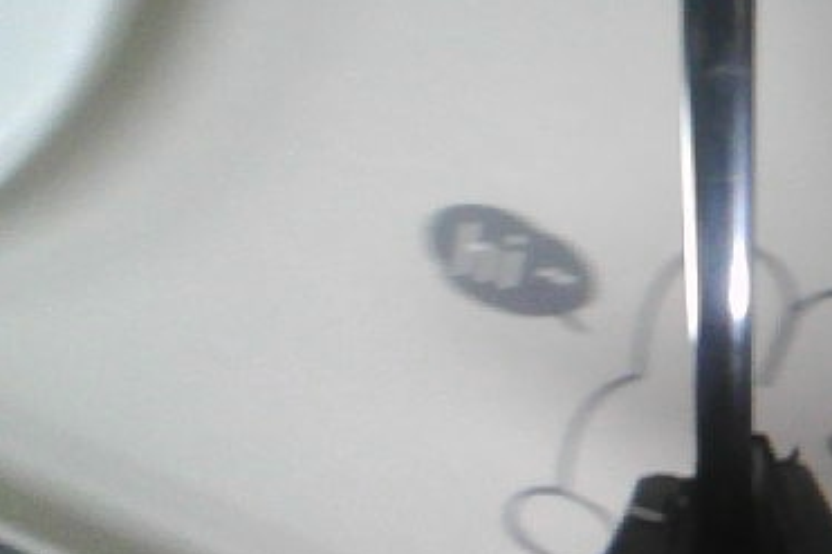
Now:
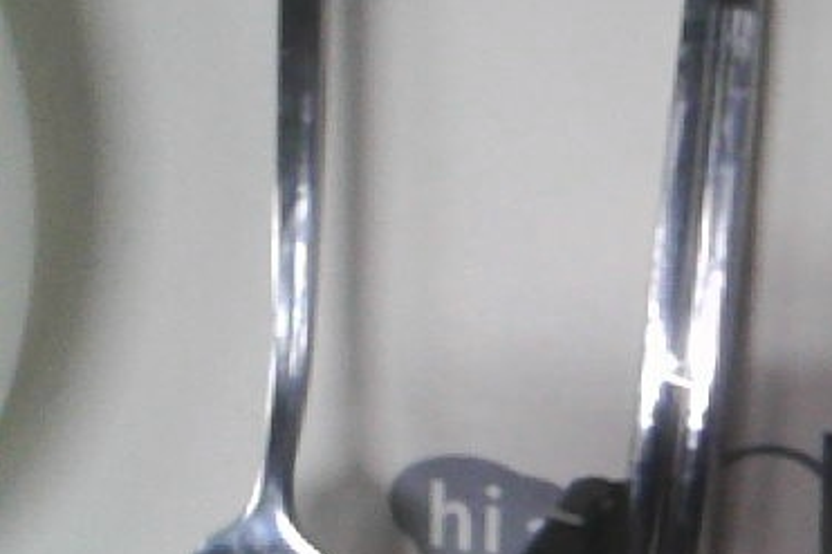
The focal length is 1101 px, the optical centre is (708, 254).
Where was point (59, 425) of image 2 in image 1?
[140, 109]
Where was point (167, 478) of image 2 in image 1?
[232, 173]
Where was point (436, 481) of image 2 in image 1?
[470, 218]
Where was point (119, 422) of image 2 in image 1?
[199, 118]
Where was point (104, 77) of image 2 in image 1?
out of view
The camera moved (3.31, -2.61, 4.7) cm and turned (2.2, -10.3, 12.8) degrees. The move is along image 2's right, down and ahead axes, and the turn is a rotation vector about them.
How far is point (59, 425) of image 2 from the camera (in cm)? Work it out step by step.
Same point in image 1: (140, 109)
Lens distortion: small
Without the rotation = (140, 109) rotated by (-2.2, 10.3, -12.8) degrees = (360, 259)
Disparity in x = 360 − 59 = 301 px
Pixels from centre = 360 − 708 = -348 px
Depth = (focal length × move right − pixels from centre × move ahead) ÷ disparity = (1101 × 3.31 − (-348) × 4.7) ÷ 301 = (3644.31 − (-1635.6)) ÷ 301 = 5279.91 ÷ 301 = 17.5 cm
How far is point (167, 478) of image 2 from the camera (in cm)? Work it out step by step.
Same point in image 1: (232, 173)
Lens distortion: small
Without the rotation = (232, 173) rotated by (-2.2, 10.3, -12.8) degrees = (450, 299)
Disparity in x = 450 − 167 = 283 px
Pixels from centre = 450 − 708 = -258 px
Depth = (focal length × move right − pixels from centre × move ahead) ÷ disparity = (1101 × 3.31 − (-258) × 4.7) ÷ 283 = (3644.31 − (-1212.6)) ÷ 283 = 4856.91 ÷ 283 = 17.2 cm
